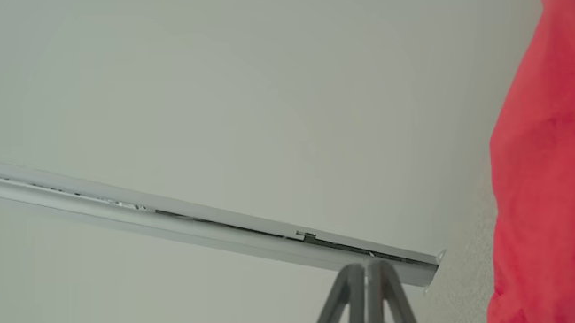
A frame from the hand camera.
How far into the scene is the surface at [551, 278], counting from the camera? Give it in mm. 152 millimetres.
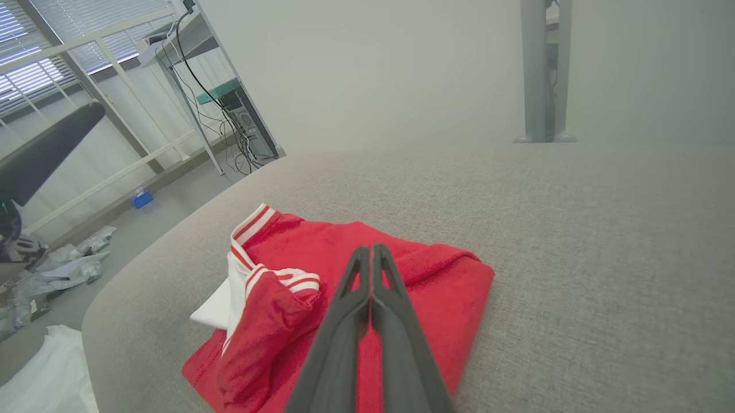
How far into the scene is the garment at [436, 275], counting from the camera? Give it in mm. 179 millimetres.
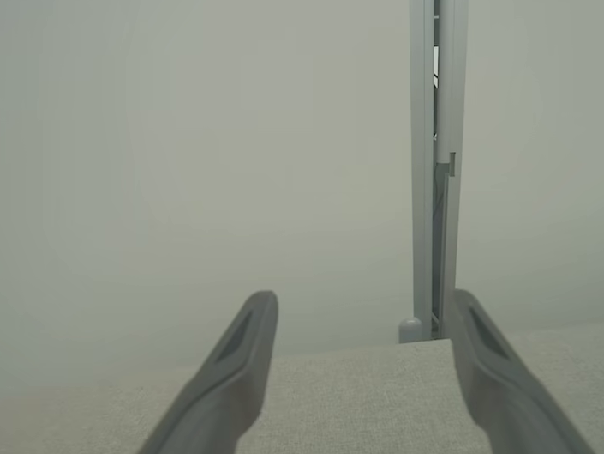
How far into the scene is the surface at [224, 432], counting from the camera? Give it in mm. 71 millimetres.
